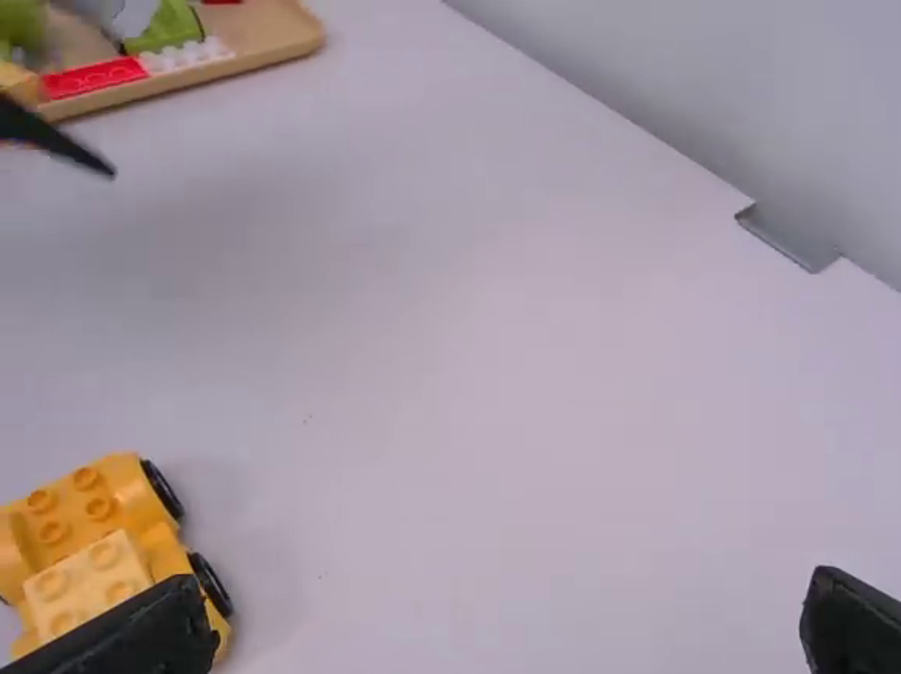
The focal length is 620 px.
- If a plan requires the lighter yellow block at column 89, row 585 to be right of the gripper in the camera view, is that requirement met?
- No
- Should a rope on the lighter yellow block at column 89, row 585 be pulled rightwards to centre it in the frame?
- Yes
